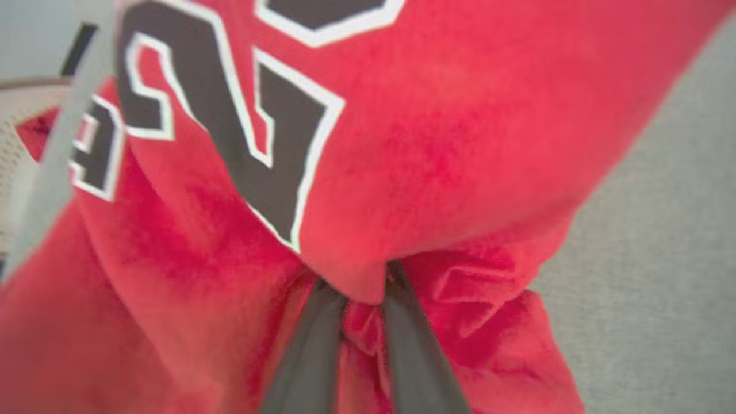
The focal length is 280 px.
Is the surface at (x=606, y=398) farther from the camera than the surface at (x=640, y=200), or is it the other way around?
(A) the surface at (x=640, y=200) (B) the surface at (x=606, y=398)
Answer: (A) the surface at (x=640, y=200)
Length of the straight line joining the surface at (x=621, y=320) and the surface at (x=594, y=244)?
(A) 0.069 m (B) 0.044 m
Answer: (B) 0.044 m
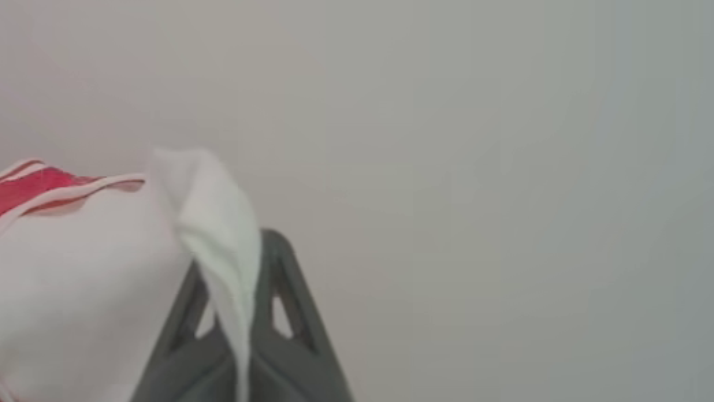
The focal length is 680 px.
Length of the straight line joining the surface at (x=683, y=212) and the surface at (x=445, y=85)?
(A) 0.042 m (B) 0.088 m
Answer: (B) 0.088 m
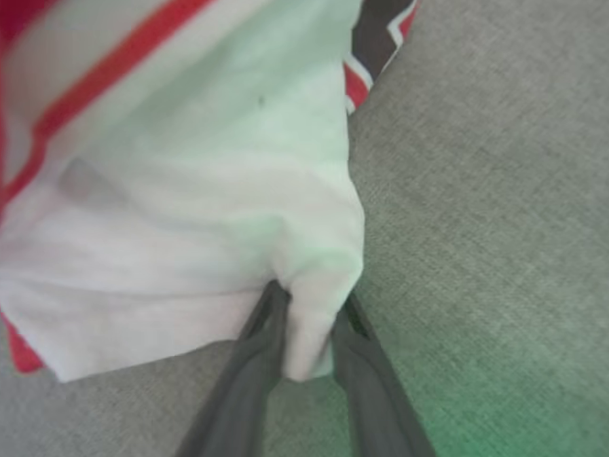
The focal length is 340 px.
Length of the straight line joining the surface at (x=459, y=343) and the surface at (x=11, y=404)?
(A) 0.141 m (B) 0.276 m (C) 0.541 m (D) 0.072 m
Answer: (A) 0.141 m
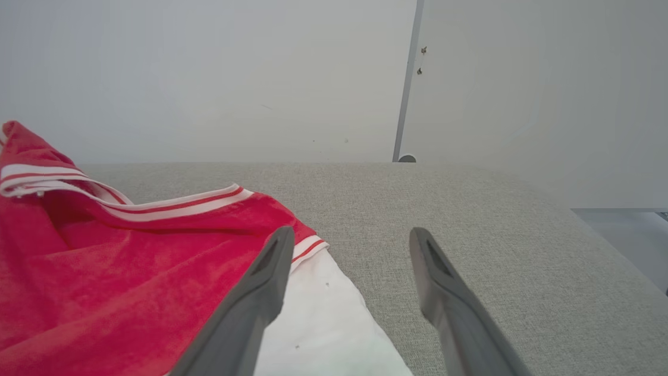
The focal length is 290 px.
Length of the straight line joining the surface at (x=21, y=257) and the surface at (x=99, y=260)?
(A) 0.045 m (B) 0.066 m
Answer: (A) 0.045 m
